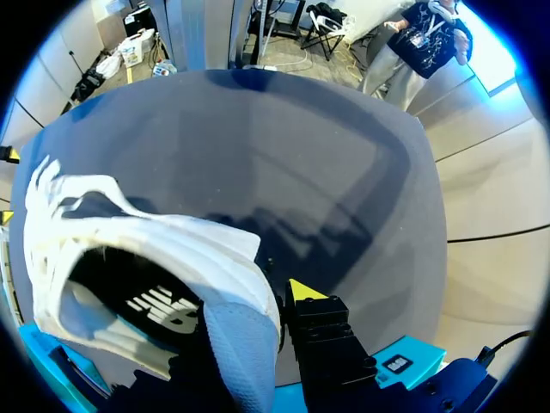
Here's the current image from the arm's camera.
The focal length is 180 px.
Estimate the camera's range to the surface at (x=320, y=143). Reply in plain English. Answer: The surface at (x=320, y=143) appears at a camera distance of 0.307 metres.
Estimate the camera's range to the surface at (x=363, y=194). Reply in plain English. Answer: The surface at (x=363, y=194) appears at a camera distance of 0.309 metres.
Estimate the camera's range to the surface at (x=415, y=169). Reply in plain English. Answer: The surface at (x=415, y=169) appears at a camera distance of 0.366 metres.
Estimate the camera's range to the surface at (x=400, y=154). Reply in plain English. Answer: The surface at (x=400, y=154) appears at a camera distance of 0.359 metres.
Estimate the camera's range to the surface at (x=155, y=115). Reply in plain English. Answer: The surface at (x=155, y=115) appears at a camera distance of 0.250 metres.
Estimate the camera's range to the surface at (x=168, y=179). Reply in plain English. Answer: The surface at (x=168, y=179) appears at a camera distance of 0.242 metres.
